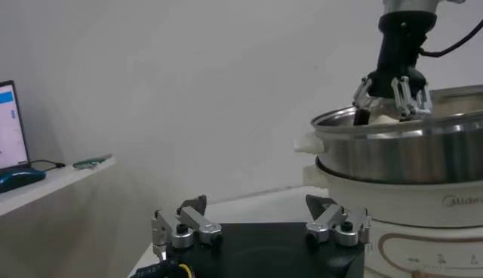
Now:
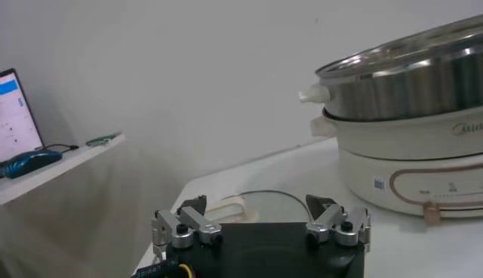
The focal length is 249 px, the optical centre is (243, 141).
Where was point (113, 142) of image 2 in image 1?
[102, 165]
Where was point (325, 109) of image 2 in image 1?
[318, 159]
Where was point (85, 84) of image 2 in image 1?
[83, 102]
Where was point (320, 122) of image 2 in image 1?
[312, 171]
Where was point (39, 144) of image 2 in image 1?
[24, 159]
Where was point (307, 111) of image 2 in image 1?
[300, 153]
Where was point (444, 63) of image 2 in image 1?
[436, 136]
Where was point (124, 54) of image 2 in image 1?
[126, 79]
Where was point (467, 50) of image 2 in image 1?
[457, 127]
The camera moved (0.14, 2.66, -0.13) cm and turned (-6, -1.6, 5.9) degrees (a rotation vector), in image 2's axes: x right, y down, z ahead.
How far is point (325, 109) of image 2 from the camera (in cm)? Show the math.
Match in image 1: (318, 159)
Lens distortion: small
With the camera's turn undone = (318, 159) rotated by (6, 1.6, -5.9) degrees = (326, 125)
Shift in y = 125 - 109 = 16 px
Pixels from centre = 125 - 141 = -16 px
Depth = (focal length × move down - pixels from centre × move ahead) / shift = (249 × 2.66 - (-16) × (-0.13)) / 16 = (662.34 - 2.08) / 16 = 660.26 / 16 = 41.3 cm
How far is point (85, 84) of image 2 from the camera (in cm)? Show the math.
Match in image 1: (83, 102)
Lens distortion: small
With the camera's turn undone = (83, 102) rotated by (6, 1.6, -5.9) degrees = (85, 92)
Shift in y = 92 - 84 = 8 px, too small to triangulate
Estimated depth ≈ 70.9 cm
